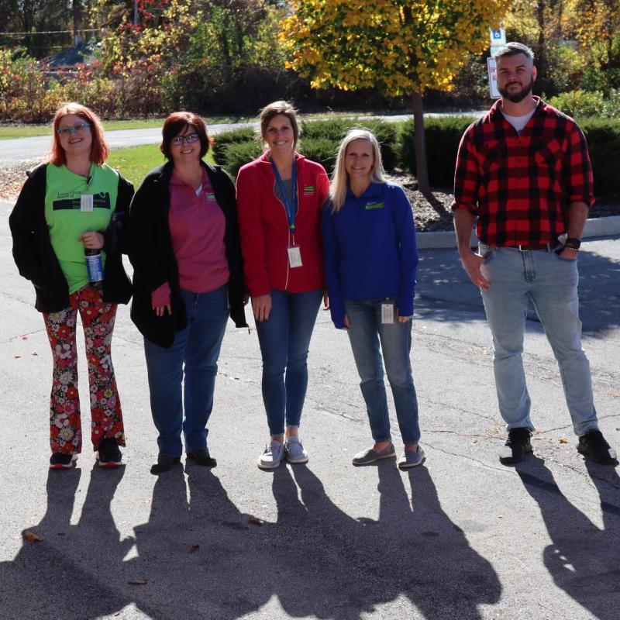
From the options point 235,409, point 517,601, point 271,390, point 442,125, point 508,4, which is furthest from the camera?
point 442,125

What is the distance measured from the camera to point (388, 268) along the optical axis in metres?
5.02

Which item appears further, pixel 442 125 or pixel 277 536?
pixel 442 125

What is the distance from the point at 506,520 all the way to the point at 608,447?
3.05 feet

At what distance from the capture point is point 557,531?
440cm

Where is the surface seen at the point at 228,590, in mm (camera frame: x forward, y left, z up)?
(3959, 335, -1150)

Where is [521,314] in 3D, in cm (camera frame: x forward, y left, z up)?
(520, -114, -2)

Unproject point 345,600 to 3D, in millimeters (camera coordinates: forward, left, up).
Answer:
(3855, -141, -1157)

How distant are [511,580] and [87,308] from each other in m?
2.65

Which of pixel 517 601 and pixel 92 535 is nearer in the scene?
pixel 517 601

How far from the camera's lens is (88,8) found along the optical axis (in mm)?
60656

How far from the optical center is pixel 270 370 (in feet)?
17.3

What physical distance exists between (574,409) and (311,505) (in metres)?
1.55

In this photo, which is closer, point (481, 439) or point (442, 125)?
point (481, 439)

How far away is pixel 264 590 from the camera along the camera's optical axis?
3.96 metres

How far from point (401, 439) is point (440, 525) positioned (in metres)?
1.21

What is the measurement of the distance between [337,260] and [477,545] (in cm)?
166

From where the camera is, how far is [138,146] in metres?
23.7

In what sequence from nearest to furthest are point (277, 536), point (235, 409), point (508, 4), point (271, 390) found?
1. point (277, 536)
2. point (271, 390)
3. point (235, 409)
4. point (508, 4)

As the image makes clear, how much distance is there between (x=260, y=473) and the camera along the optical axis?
528 cm

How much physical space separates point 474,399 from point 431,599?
2.59 m

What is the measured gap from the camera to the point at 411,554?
424 centimetres

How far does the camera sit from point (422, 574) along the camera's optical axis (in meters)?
4.05
